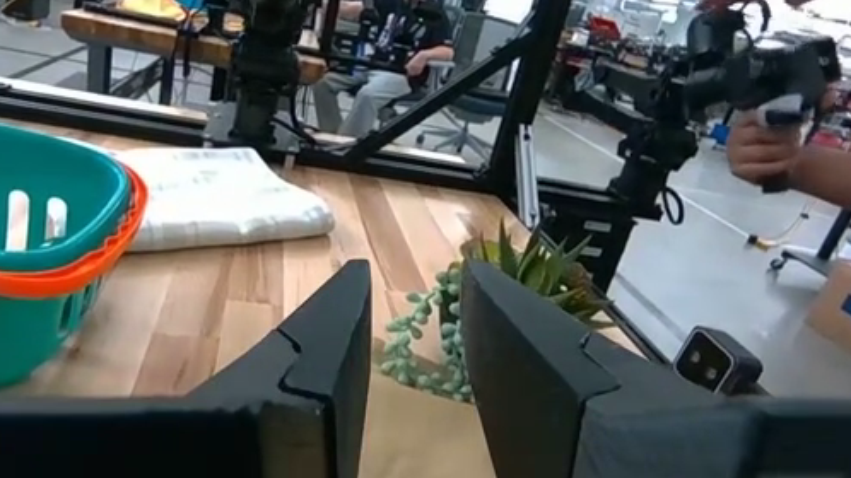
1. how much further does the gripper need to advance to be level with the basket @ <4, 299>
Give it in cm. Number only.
13.5
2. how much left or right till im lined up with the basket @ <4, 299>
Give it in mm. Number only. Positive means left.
190
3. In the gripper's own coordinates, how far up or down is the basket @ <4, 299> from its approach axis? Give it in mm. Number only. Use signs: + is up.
-84
